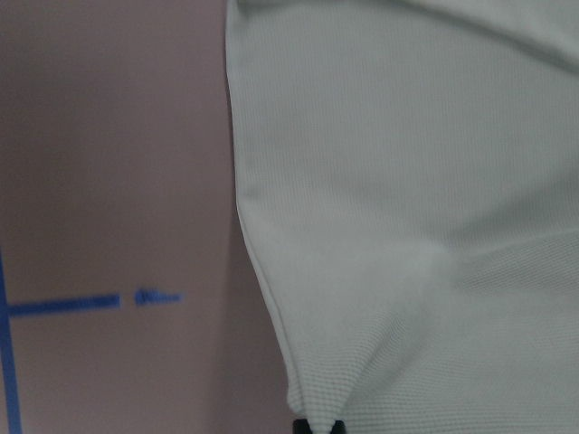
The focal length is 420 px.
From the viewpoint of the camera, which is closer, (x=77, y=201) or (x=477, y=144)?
(x=77, y=201)

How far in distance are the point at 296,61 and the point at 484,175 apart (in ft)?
0.526

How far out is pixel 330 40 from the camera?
0.300 metres

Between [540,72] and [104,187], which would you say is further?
[540,72]

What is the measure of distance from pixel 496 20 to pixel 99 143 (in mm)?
293

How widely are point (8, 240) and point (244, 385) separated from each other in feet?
0.627

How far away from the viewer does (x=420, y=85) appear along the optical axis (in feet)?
1.005

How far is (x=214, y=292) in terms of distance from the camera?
29.7cm

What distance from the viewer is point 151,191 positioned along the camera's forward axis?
0.955 ft

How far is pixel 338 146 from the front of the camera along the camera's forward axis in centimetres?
29.8

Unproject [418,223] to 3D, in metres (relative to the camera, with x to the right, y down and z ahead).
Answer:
(0.091, 0.003, 0.297)

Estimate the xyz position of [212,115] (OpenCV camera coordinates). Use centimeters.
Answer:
(-5.4, -7.2, 29.0)

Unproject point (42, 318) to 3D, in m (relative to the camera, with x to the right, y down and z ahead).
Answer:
(-0.172, 0.069, 0.291)

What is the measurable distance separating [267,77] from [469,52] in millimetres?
149

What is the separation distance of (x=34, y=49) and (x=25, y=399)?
241 millimetres

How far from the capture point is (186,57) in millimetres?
288

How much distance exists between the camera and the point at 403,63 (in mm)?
305

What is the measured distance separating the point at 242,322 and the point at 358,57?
207 mm

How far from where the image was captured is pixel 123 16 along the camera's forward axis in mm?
283

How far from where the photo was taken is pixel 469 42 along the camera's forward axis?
0.307 m
